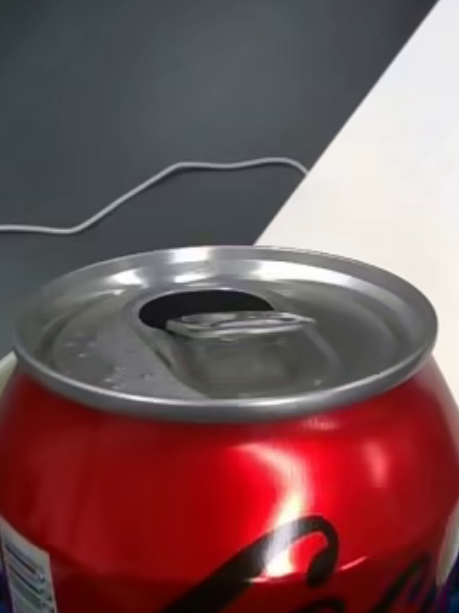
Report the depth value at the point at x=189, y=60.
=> about 147 cm
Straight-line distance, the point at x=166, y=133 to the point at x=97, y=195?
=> about 19 cm
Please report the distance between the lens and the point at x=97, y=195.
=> about 135 cm
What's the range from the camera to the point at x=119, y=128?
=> about 140 cm
